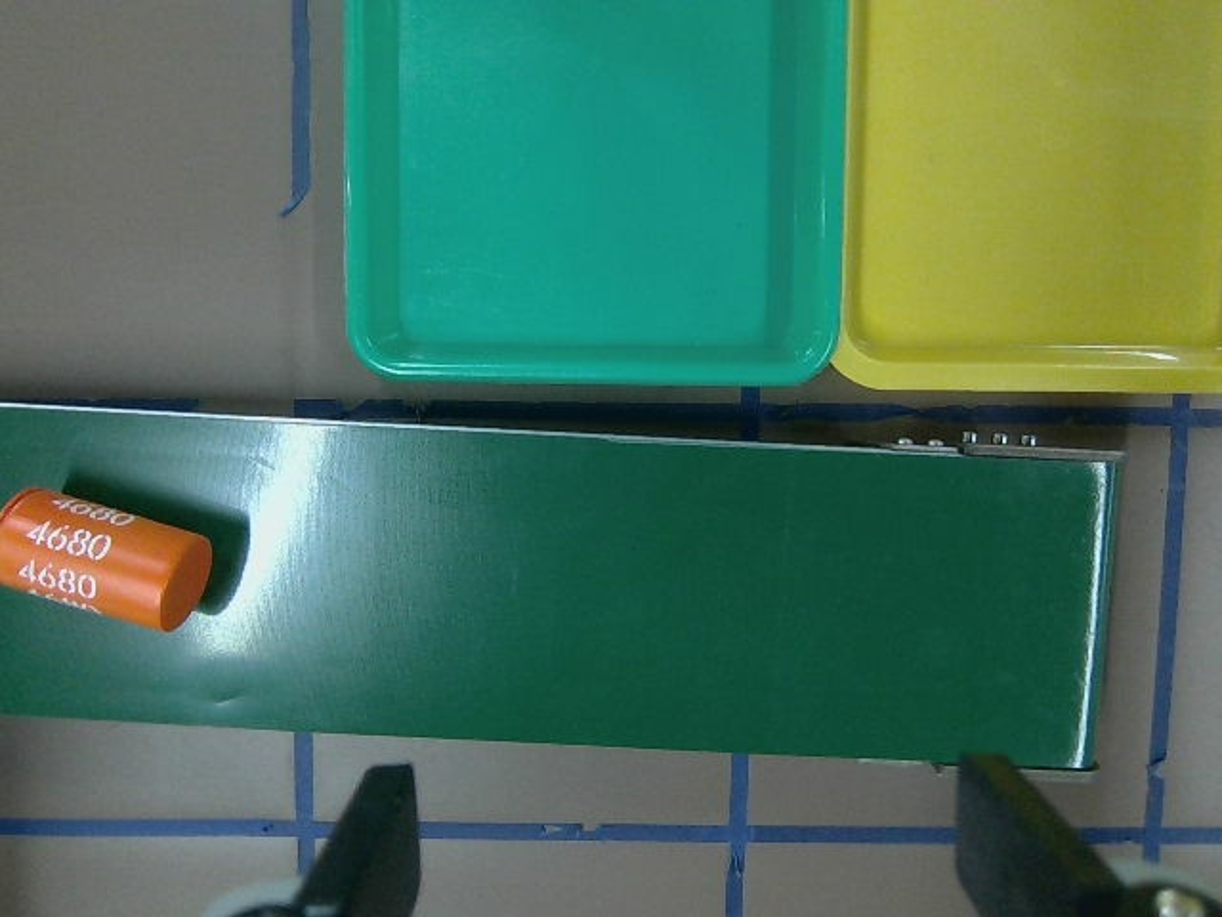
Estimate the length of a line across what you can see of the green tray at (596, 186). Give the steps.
Actual size ≈ 24.9 cm
Opposite edges: (348, 192), (842, 192)
Size in pixels = 842 - 348 = 494 px
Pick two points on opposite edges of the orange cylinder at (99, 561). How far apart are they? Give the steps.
Actual size ≈ 4.5 cm
Opposite edges: (86, 608), (114, 510)
Size in pixels = sqrt((114 - 86)^2 + (608 - 510)^2) = 102 px
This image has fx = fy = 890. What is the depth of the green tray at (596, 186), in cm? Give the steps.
Distance = focal length * actual size / size in pixels = 890 * 24.9 / 494 = 44.9 cm
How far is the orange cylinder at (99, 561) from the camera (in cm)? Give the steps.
Distance = focal length * actual size / size in pixels = 890 * 4.5 / 102 = 39.3 cm
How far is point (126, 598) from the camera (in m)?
0.393
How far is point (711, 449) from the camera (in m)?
0.414
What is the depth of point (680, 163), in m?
0.467
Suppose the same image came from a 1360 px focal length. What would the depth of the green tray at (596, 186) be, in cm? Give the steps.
Distance = focal length * actual size / size in pixels = 1360 * 24.9 / 494 = 68.6 cm
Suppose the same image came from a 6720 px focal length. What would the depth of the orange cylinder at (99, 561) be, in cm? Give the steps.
Distance = focal length * actual size / size in pixels = 6720 * 4.5 / 102 = 296.5 cm
